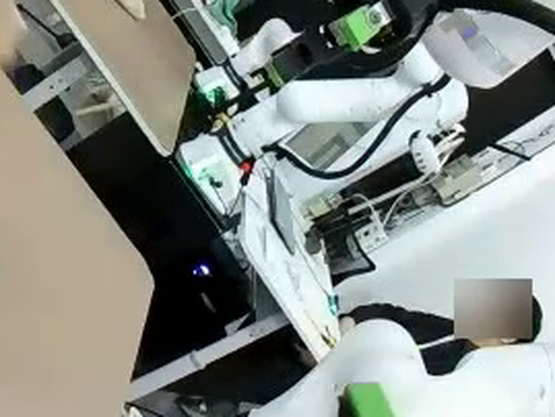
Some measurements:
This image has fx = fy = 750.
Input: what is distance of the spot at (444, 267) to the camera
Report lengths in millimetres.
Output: about 4477mm
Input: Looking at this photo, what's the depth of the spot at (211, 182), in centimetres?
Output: about 194.8cm
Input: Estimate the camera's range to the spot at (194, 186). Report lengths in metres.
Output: about 1.913m
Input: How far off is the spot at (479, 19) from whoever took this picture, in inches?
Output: about 27.3in
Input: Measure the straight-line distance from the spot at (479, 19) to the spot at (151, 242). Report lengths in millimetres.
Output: about 1495mm
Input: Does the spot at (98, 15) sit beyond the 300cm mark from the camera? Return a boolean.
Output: false
